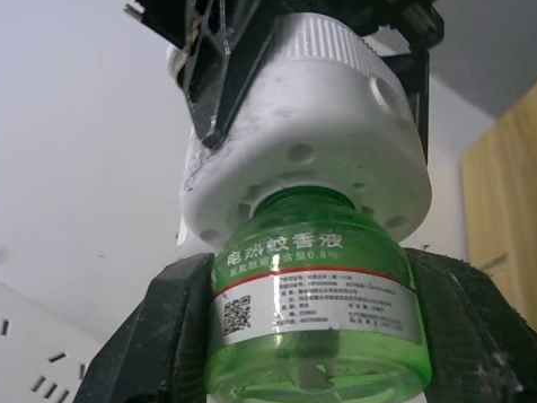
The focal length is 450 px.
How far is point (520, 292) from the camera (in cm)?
38.8
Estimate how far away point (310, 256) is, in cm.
7.8
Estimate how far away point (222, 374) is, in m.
0.074
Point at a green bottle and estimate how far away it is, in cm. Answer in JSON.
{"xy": [317, 332], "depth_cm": 6.8}
